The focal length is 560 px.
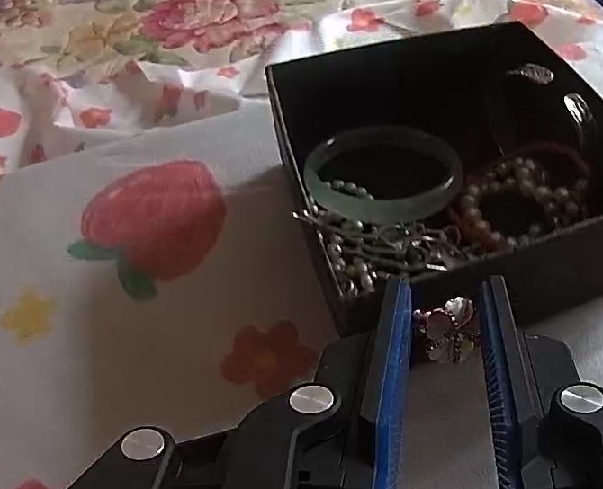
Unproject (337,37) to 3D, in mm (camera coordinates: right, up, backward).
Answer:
(49, 326, -836)

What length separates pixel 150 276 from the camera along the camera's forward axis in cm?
24.1

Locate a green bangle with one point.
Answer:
(382, 170)

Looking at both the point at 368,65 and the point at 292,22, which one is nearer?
the point at 368,65

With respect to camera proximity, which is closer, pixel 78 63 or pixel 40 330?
pixel 40 330

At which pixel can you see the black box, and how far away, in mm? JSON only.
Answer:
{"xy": [520, 264], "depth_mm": 161}

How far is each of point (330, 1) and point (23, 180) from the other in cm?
79.2

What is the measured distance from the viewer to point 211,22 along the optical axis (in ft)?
3.10

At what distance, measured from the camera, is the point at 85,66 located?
899 millimetres

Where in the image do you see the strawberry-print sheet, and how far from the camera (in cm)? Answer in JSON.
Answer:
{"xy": [88, 354], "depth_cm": 21.9}

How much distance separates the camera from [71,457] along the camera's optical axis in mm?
191

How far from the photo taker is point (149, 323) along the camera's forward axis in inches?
8.90

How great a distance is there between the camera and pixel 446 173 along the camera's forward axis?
25.0 cm

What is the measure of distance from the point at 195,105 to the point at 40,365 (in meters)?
0.52

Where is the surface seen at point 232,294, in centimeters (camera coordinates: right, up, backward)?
(-2.9, -2.1, -23.0)

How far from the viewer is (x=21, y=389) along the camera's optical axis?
0.692 feet

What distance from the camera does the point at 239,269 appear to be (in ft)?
0.78

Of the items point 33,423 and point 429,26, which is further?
point 429,26

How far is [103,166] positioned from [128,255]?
6.9 centimetres

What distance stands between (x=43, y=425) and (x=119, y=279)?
7.6cm
